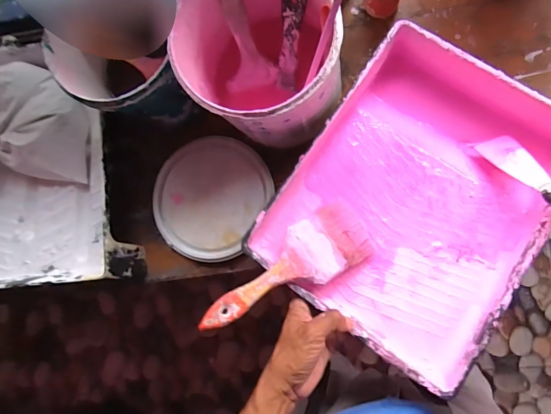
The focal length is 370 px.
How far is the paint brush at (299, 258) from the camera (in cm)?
40.0
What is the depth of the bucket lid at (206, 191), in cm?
53.3
